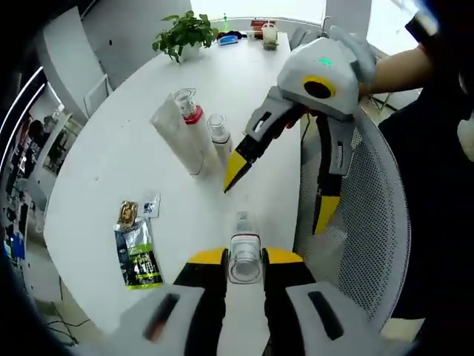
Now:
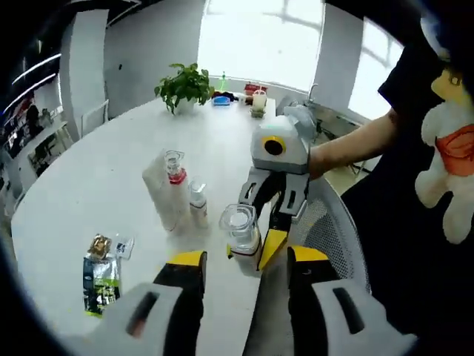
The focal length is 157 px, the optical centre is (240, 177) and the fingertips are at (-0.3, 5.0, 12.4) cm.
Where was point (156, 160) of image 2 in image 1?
[165, 104]
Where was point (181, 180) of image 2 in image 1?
[198, 118]
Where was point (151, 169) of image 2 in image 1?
[161, 113]
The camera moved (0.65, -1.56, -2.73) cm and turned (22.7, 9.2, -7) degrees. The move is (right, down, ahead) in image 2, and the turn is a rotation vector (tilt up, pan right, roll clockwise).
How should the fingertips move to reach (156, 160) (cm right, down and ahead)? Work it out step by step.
Match in image 1: (165, 104)
Lens distortion: too large to triangulate
Depth by eye ~ 21.2 cm
Right of the camera ~ -12.6 cm
Down from the camera ~ -2.5 cm
Offset = (right, down, depth) - fingertips = (-12.6, -2.5, 21.2) - (-0.3, 5.0, 12.4) = (-12.3, -7.5, 8.8) cm
If I closed now, would that point be between the fingertips? no
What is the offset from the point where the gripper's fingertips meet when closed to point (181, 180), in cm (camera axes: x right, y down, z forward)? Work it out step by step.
Match in image 1: (198, 118)
Lens distortion: small
With the camera's turn undone = (198, 118) rotated by (-22.7, -9.2, 7) degrees = (177, 175)
Parallax in y = 175 - 180 = -5 px, too small to triangulate
Depth by eye ~ 27.9 cm
Right of the camera ~ -10.9 cm
Down from the camera ~ 0.6 cm
Offset = (right, down, depth) - fingertips = (-10.9, 0.6, 27.9) - (-0.3, 5.0, 12.4) = (-10.6, -4.4, 15.5) cm
If I closed now, would that point be between the fingertips? no
